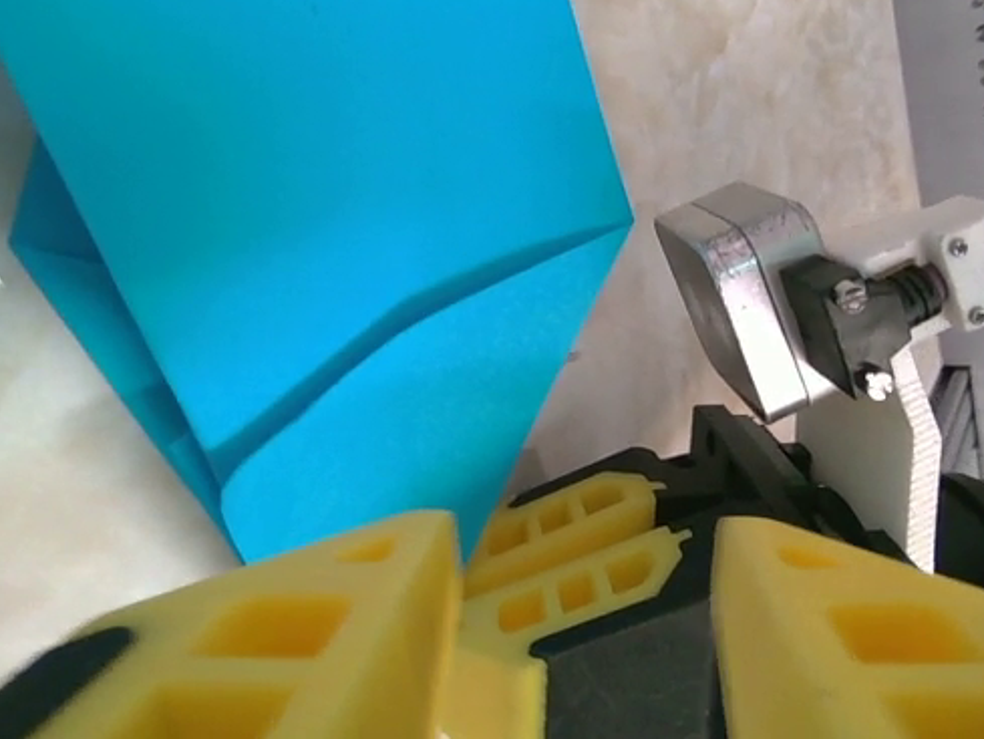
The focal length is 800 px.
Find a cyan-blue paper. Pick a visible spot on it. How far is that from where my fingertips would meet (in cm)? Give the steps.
Where the fingertips would meet: at (589, 551), depth ≈ 9.4 cm
Cyan-blue paper: at (324, 216), depth ≈ 13.5 cm
Forward = object depth - fingertip depth = 13.5 - 9.4 = 4.1 cm
Right of the fingertips ≈ -4.5 cm
Down from the fingertips ≈ -4.2 cm
Distance = sqrt(forward^2 + right^2 + down^2) = sqrt(4.1^2 + (-4.5)^2 + (-4.2)^2) = 7.4 cm
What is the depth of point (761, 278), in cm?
14.0
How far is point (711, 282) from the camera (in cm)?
14.1
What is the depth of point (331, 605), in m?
0.070
